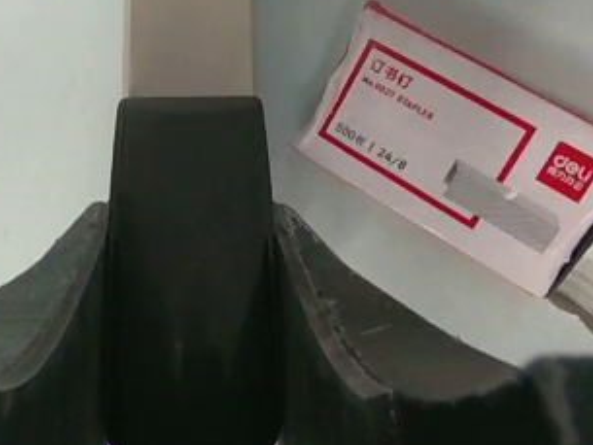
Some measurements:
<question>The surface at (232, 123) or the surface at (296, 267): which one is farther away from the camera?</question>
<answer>The surface at (232, 123)</answer>
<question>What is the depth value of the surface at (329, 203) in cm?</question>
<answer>Approx. 19.8 centimetres</answer>
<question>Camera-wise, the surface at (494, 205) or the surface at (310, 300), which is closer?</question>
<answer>The surface at (310, 300)</answer>
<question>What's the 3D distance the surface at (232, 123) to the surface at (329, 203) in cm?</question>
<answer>Approx. 7.1 centimetres</answer>
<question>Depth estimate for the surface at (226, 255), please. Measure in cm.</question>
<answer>Approx. 12.4 centimetres</answer>
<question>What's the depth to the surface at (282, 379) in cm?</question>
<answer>Approx. 12.6 centimetres</answer>
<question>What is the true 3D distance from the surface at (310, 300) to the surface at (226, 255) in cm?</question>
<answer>Approx. 3.0 centimetres</answer>
